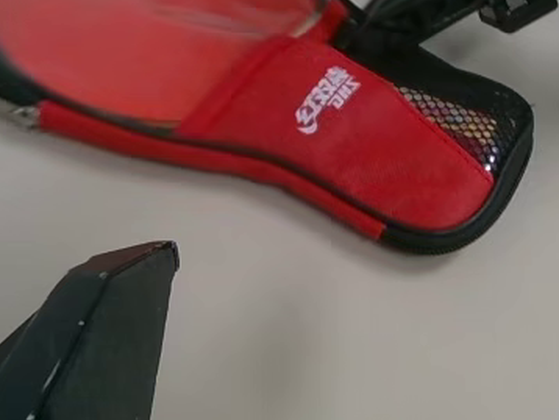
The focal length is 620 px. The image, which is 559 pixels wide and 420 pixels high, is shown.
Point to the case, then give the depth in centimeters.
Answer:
(345, 136), 24.3 centimeters

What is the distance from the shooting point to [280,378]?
196 mm

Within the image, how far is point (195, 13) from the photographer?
289 millimetres

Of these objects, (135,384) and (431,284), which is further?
(431,284)

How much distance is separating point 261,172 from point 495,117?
0.104 meters

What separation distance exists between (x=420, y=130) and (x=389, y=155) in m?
0.017

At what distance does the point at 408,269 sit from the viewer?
0.234 m

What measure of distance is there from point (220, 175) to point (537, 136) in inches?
6.03

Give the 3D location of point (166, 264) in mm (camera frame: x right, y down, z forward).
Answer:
(-18, 9, 101)

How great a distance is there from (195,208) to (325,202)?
0.050 m

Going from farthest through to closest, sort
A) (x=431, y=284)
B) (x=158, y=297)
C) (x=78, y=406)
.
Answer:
(x=431, y=284) → (x=158, y=297) → (x=78, y=406)

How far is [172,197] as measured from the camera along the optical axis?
0.798 ft

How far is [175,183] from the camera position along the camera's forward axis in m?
0.248

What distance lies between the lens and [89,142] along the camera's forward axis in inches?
9.82

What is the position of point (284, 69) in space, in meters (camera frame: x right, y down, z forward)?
(0.003, -0.059, 0.258)

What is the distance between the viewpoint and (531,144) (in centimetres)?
25.9

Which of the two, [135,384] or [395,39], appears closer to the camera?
[135,384]

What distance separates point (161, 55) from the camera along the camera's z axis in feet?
0.882
